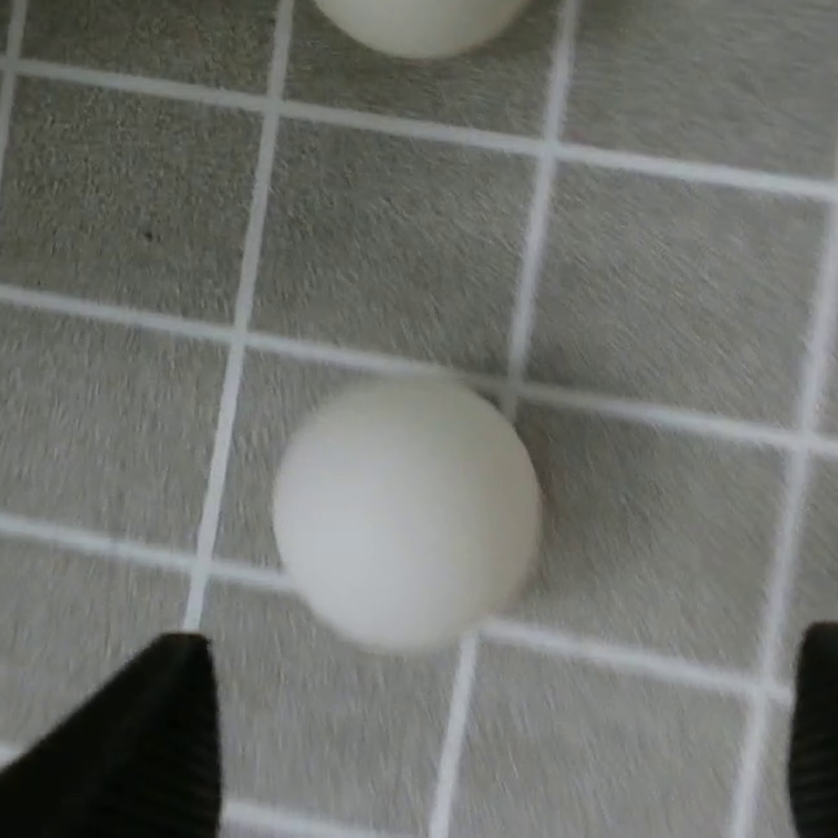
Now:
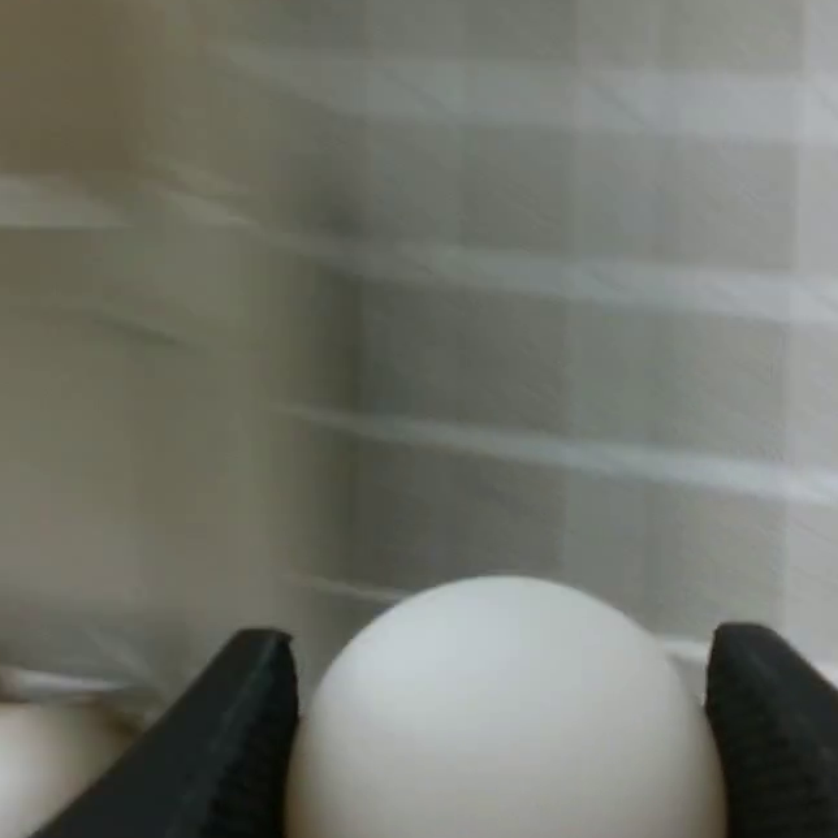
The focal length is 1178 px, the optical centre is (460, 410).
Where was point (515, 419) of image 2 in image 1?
out of view
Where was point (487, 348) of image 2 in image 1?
out of view
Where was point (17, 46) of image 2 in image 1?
out of view
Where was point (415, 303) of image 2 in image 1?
out of view
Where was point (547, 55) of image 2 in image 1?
out of view
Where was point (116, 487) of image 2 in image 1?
out of view
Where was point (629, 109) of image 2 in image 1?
out of view
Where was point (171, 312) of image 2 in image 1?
out of view
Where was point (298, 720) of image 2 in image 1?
on the gripper
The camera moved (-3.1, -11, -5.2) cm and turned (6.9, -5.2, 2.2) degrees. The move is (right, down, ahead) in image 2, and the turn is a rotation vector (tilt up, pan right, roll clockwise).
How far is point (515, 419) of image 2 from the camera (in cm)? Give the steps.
Match in image 1: out of view, so can't triangulate
Depth ≈ 27.5 cm
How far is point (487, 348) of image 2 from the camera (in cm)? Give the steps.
Match in image 1: out of view, so can't triangulate
Depth ≈ 27.7 cm
